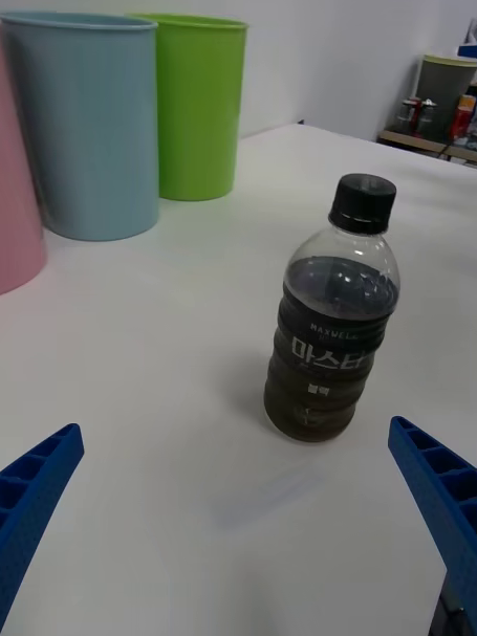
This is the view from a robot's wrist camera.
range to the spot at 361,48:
1.095 m
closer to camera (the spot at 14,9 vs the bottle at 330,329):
the bottle at 330,329
